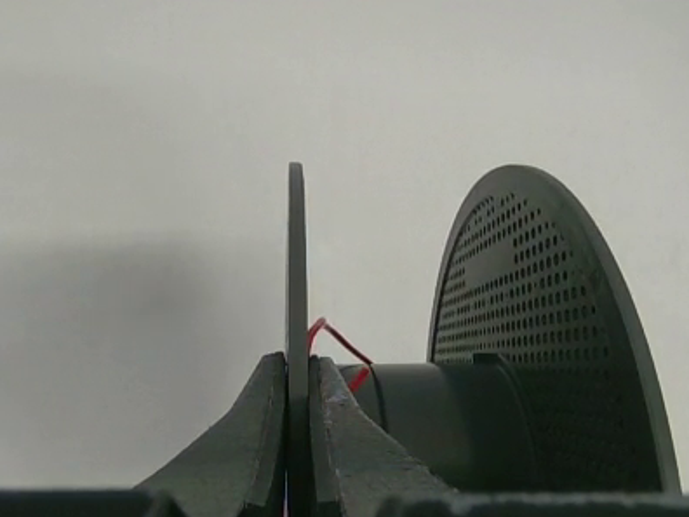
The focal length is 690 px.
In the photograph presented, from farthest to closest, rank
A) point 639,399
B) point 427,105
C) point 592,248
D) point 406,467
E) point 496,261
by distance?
1. point 427,105
2. point 496,261
3. point 592,248
4. point 639,399
5. point 406,467

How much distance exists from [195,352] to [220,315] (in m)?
0.028

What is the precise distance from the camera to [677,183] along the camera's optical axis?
61.2 centimetres

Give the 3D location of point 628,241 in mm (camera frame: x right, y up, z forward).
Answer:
(234, 14, 575)

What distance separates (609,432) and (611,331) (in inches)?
0.81

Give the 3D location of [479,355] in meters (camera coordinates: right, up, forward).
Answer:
(0.041, -0.030, 0.210)

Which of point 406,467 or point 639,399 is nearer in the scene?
point 406,467

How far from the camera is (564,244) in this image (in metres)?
0.166

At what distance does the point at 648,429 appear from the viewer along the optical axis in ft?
0.423

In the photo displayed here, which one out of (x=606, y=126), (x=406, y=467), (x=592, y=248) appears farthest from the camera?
(x=606, y=126)

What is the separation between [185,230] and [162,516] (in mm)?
415

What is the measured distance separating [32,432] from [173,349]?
9.4cm

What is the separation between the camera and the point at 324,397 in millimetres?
113

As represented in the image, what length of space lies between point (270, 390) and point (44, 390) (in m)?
0.316

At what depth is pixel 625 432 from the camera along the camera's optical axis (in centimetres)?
13.5

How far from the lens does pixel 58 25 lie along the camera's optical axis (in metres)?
0.439

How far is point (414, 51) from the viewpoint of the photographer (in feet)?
1.771

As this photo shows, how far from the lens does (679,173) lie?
61.6 centimetres

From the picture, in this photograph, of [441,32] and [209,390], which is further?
[441,32]

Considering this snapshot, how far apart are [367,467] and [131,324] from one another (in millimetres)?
353

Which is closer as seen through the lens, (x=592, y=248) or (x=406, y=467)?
(x=406, y=467)

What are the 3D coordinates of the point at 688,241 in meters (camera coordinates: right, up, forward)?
(0.294, 0.014, 0.601)

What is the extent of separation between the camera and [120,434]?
0.393 metres
